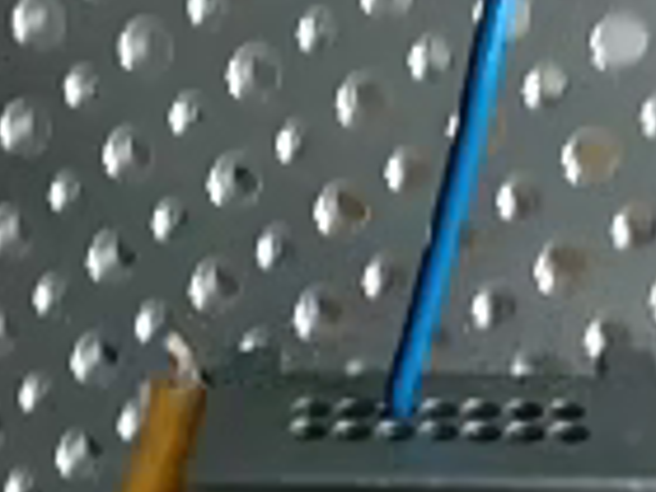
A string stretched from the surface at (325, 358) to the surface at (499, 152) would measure 49 millimeters.
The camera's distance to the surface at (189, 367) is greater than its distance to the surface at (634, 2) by 35 millimeters.
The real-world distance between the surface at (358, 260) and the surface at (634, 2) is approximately 65 millimeters.
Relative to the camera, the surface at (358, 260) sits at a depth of 248 millimeters.
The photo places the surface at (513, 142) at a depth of 236 millimeters.
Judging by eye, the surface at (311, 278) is 251 millimeters from the camera.
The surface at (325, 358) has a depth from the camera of 254 millimeters.
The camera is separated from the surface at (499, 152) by 237 millimeters.
